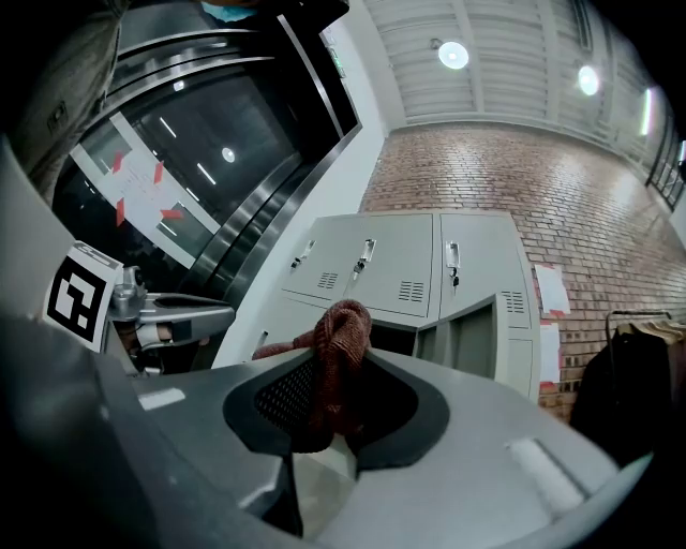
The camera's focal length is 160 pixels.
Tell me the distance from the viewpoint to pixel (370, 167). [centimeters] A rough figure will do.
185 cm

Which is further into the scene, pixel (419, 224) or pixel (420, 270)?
pixel (419, 224)

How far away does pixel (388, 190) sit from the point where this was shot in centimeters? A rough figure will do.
154 cm

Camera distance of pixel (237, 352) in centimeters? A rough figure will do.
52 cm

